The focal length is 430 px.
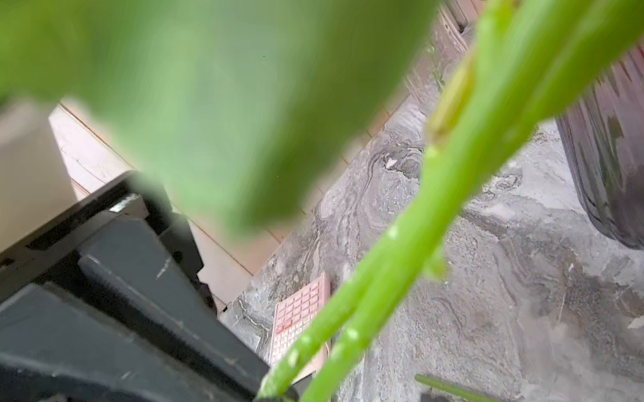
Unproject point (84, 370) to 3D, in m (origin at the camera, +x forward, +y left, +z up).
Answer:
(0.108, 0.055, -0.037)

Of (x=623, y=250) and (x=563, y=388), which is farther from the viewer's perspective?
(x=623, y=250)

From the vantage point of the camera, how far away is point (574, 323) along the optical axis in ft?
0.993

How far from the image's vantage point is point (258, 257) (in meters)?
0.765

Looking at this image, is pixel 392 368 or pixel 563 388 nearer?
pixel 563 388

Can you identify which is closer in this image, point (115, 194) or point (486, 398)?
point (115, 194)

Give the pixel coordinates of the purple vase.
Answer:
(629,168)

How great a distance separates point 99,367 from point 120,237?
35 millimetres

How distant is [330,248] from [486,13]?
1.787ft

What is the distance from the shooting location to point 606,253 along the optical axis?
0.317 meters

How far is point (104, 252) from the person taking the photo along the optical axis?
0.125 metres

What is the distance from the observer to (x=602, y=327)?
11.34 inches

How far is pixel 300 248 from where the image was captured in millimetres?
653

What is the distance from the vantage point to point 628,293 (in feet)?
0.947

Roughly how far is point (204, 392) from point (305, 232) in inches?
22.25

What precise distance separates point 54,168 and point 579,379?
12.29 inches

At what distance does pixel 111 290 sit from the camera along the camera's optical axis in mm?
120

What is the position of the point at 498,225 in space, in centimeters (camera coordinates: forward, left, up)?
(41.1, -17.4, -2.1)
